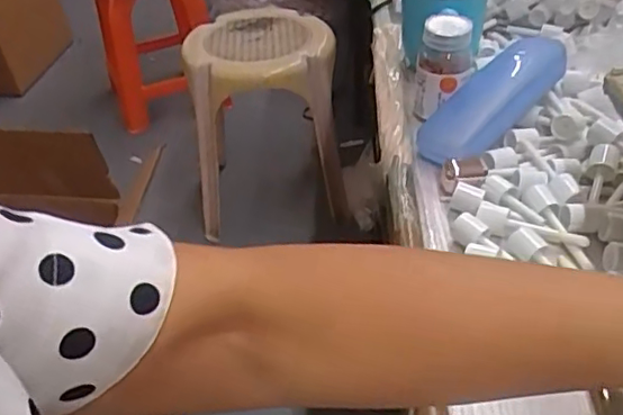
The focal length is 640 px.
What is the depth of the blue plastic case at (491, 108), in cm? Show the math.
Endpoints: (430, 163), (558, 39)
Physical size ~ 14.7 cm
Apparent size = sqrt((558 - 430)**2 + (163 - 39)**2) = 178 px
Depth = focal length * physical size / apparent size = 640 * 14.7 / 178 = 52.9 cm
